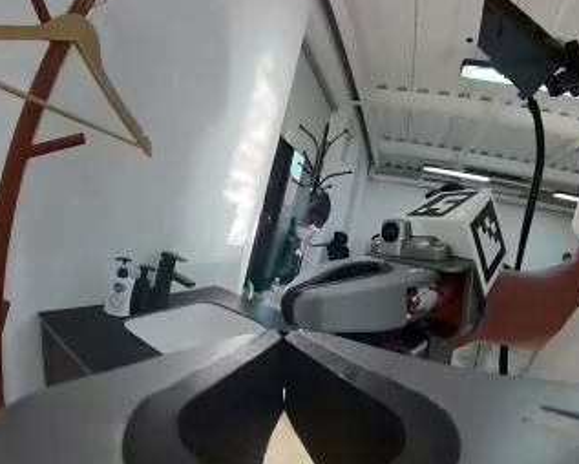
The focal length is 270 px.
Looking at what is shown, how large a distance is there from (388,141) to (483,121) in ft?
5.46

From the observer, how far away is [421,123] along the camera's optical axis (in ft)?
11.62

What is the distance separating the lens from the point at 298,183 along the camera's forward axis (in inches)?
103.74

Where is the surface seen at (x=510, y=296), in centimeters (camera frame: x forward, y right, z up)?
(22.0, 20.6, -6.5)

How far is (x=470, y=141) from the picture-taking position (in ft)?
11.90

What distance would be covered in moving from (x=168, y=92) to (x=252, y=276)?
1.77m

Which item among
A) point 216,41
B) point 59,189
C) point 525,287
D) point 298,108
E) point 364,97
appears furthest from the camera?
point 364,97

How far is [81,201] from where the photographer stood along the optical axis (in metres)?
0.62

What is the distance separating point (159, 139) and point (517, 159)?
16.773ft

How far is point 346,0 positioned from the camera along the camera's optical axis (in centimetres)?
171.4

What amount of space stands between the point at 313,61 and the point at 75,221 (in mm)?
2373

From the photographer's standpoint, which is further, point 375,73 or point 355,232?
point 355,232

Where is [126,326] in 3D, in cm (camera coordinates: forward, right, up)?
(68.5, -44.4, -26.8)

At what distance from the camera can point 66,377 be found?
1.729ft

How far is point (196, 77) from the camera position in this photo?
0.87m

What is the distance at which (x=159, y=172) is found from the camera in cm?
84.8

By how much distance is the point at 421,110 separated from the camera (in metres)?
3.09

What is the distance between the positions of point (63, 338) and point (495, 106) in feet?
12.82

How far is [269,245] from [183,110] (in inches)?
67.31

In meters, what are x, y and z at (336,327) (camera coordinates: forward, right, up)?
(0.158, 0.028, -0.056)

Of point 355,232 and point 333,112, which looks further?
point 355,232

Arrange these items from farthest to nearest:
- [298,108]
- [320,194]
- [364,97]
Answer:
[364,97]
[298,108]
[320,194]

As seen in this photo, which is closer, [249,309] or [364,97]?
[249,309]
